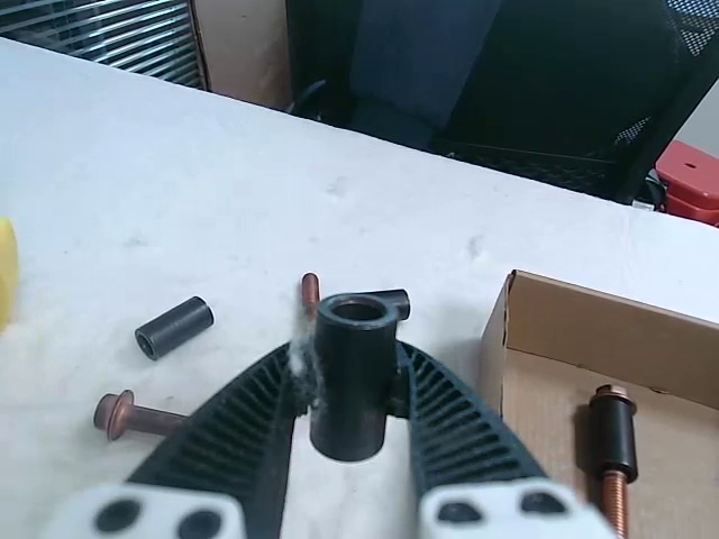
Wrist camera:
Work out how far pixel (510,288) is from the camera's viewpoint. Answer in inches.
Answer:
Depth: 10.3 in.
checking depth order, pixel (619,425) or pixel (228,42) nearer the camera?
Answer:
Should be pixel (619,425).
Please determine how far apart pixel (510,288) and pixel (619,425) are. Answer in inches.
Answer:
About 3.2 in, straight-line.
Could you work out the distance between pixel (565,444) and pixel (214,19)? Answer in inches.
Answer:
approx 56.9 in
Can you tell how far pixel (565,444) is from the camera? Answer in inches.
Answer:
Around 9.6 in.
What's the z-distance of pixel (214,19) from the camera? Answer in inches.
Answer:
Maybe 53.8 in.
